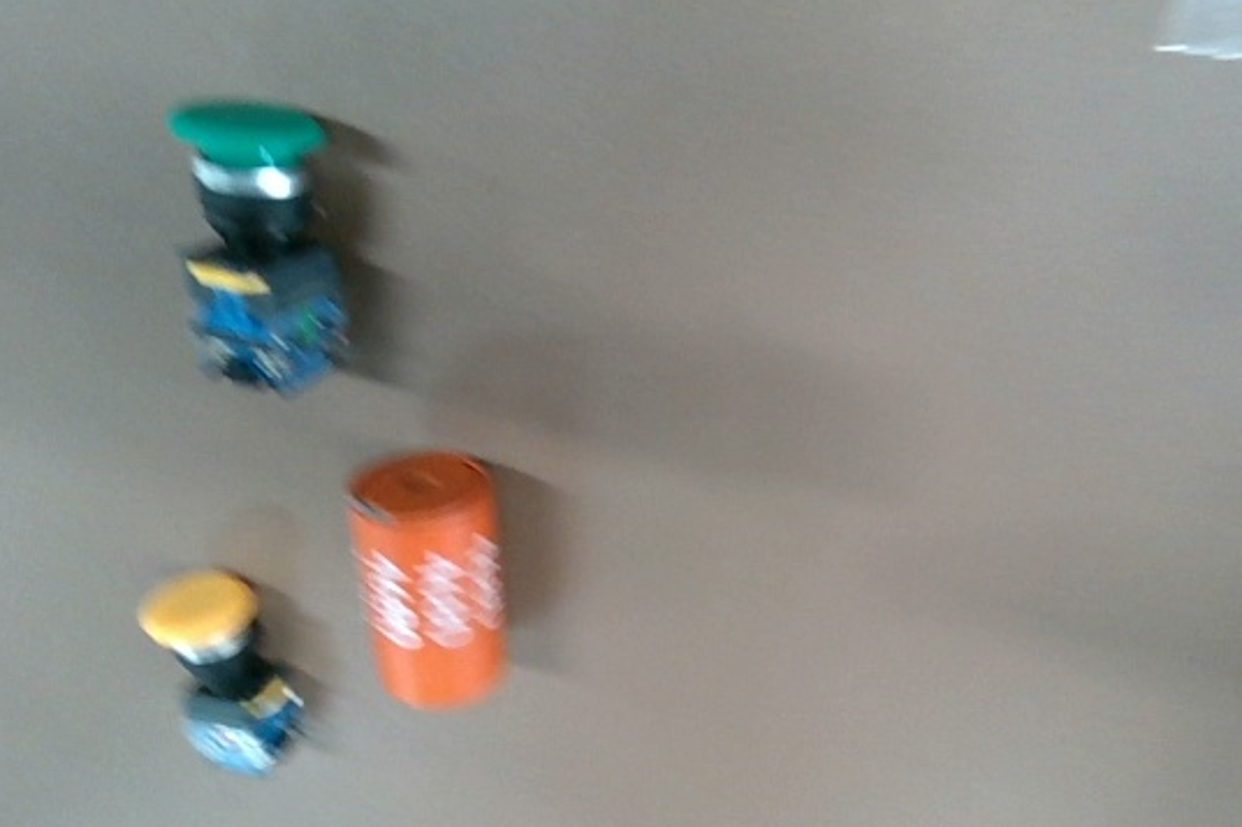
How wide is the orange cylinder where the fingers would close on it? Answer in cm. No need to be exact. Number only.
4
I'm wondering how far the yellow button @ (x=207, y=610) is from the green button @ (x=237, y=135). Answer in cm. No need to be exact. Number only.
19
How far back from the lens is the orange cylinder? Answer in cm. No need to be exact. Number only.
28
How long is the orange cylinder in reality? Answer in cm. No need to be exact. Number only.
9
